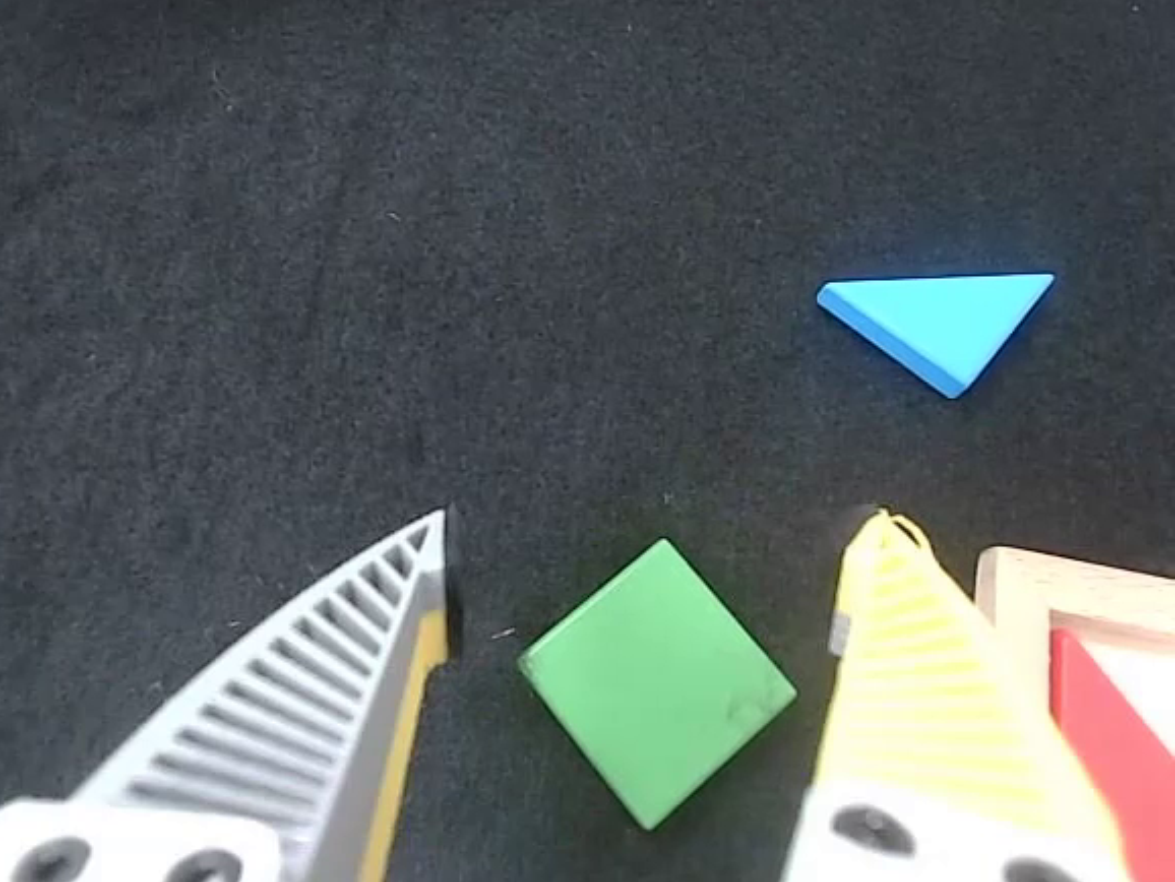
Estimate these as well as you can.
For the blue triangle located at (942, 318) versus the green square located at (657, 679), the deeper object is the blue triangle.
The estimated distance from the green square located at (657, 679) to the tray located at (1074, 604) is three inches.
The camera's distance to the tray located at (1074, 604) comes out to seven inches.
